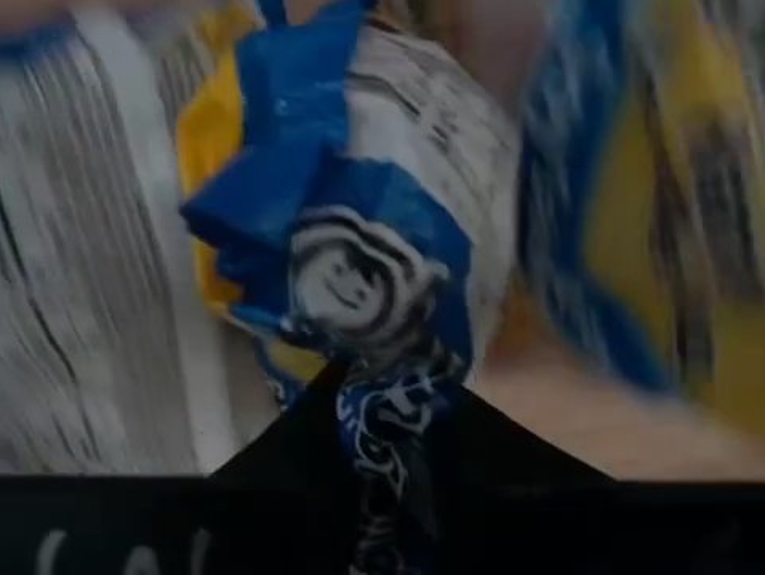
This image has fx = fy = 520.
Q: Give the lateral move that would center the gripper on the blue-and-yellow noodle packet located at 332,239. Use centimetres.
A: The TCP must translate sideways to align with the blue-and-yellow noodle packet located at 332,239, by 1.1 cm to the left.
